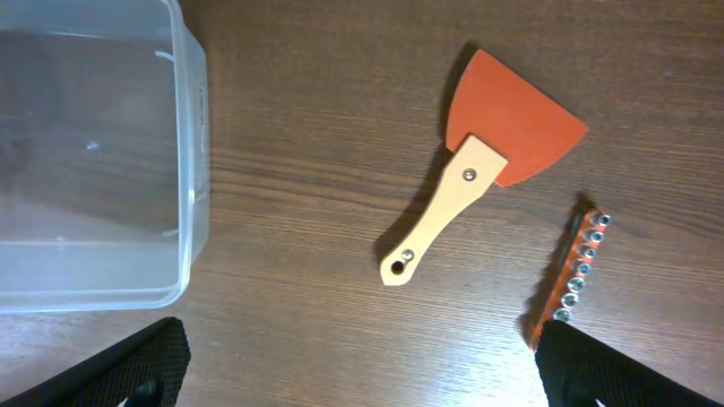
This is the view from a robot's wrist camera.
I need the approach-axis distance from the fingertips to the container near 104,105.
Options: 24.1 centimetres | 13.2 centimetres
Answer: 24.1 centimetres
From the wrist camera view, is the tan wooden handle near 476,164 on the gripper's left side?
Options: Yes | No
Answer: No
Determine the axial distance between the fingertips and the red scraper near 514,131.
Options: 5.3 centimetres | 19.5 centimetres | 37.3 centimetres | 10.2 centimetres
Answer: 19.5 centimetres
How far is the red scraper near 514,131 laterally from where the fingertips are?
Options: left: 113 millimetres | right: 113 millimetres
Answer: right: 113 millimetres
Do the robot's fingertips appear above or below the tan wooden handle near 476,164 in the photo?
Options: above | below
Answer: below
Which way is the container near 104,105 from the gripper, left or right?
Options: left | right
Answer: left
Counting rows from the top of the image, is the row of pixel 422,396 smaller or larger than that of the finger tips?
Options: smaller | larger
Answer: larger
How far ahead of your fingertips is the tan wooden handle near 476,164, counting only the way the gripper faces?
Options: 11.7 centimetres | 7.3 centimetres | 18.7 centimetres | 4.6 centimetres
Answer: 18.7 centimetres
